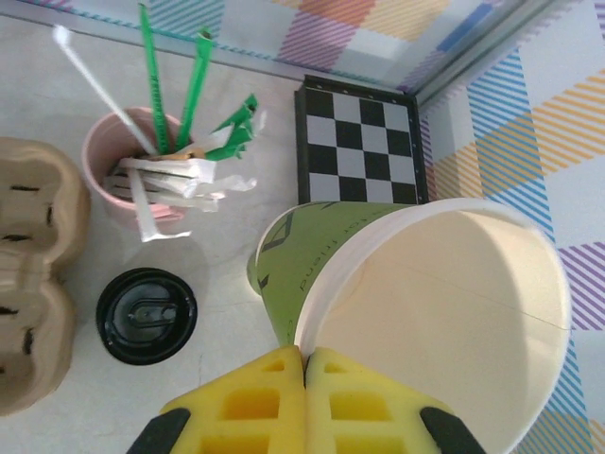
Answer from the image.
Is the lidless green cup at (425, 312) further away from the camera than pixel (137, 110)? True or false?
false
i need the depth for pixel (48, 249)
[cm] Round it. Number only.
31
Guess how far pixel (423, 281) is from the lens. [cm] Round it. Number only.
16
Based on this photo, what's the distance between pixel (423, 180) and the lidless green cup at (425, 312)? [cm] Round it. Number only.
41
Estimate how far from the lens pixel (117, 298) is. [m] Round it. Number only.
0.34
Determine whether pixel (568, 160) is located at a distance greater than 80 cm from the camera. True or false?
false
